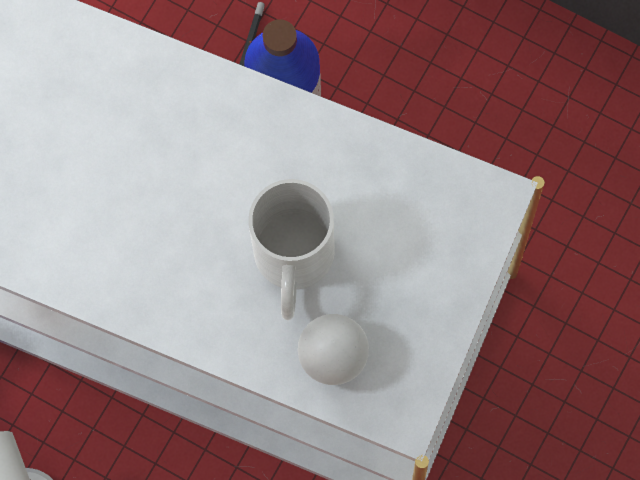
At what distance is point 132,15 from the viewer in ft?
6.697

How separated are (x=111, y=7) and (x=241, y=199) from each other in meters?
0.436

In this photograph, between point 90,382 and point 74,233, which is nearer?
point 74,233

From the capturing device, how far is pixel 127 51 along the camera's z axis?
1723 millimetres

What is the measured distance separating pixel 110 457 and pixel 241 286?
33.1cm

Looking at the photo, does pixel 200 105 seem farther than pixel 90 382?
No

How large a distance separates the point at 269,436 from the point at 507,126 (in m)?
0.388

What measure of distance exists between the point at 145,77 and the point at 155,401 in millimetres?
353

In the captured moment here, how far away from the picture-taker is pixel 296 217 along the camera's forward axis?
65.96 inches

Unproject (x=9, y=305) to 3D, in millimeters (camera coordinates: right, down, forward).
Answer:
(-275, 58, 1805)

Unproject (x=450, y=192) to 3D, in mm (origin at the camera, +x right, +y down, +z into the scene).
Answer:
(108, -39, 1684)

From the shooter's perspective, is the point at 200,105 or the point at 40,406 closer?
the point at 200,105

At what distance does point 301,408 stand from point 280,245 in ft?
0.447

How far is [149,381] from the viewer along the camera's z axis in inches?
75.74

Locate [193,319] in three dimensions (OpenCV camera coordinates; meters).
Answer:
(-0.103, 0.065, 1.657)

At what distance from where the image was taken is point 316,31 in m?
2.034

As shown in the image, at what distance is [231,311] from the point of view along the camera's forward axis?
165.8cm

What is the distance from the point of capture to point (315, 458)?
1901 millimetres

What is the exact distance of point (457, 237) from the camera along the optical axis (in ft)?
5.488

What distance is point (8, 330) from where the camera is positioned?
194.0cm

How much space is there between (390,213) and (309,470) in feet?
1.094
